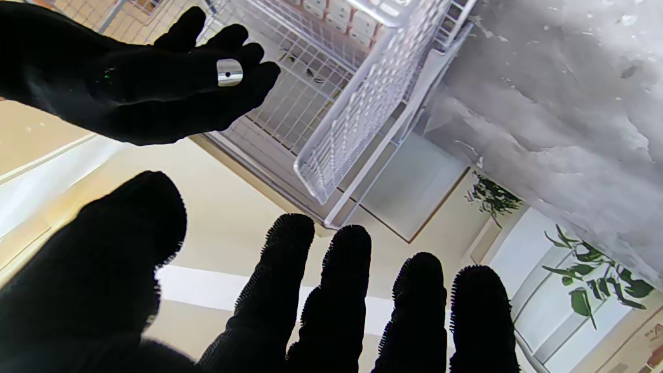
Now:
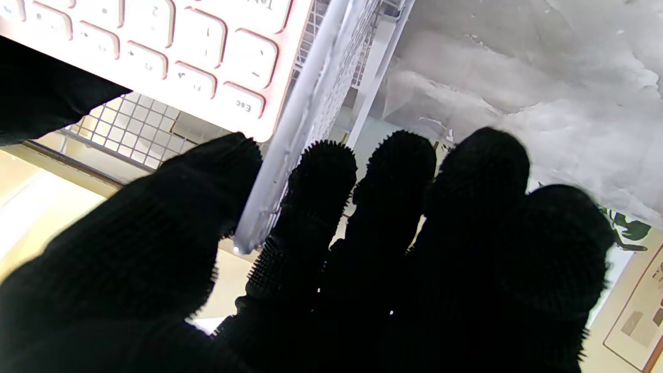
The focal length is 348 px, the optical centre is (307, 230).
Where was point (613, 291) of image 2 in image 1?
[603, 340]
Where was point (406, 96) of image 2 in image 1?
[446, 118]
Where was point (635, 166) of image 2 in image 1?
[634, 220]
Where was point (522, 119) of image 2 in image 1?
[542, 159]
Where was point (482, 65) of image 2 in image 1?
[512, 104]
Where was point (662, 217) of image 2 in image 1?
[659, 277]
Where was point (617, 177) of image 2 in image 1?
[620, 229]
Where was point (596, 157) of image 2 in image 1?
[602, 205]
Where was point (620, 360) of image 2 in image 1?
out of view
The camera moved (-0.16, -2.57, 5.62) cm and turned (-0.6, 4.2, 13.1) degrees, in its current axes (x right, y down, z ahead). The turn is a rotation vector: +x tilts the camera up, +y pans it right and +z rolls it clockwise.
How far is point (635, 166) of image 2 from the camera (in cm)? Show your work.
Match in image 1: (634, 220)
Lens distortion: small
Corrected for the turn = (634, 220) rotated by (0.6, -4.2, -13.1) degrees = (579, 150)
Shift in x = 579 - 635 = -56 px
Pixels from centre = 579 - 307 = 272 px
Depth = (focal length * move right - pixels from centre * move ahead) / shift = (348 * (-0.16) - 272 * 5.62) / (-56) = (-55.68 - 1528.64) / (-56) = -1584.32 / (-56) = 28.3 cm
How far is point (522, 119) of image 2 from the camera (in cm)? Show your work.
Match in image 1: (542, 159)
Lens distortion: small
Corrected for the turn = (542, 159) rotated by (0.6, -4.2, -13.1) degrees = (486, 112)
Shift in x = 486 - 522 = -36 px
Pixels from centre = 486 - 307 = 179 px
Depth = (focal length * move right - pixels from centre * move ahead) / shift = (348 * (-0.16) - 179 * 5.62) / (-36) = (-55.68 - 1005.98) / (-36) = -1061.66 / (-36) = 29.5 cm
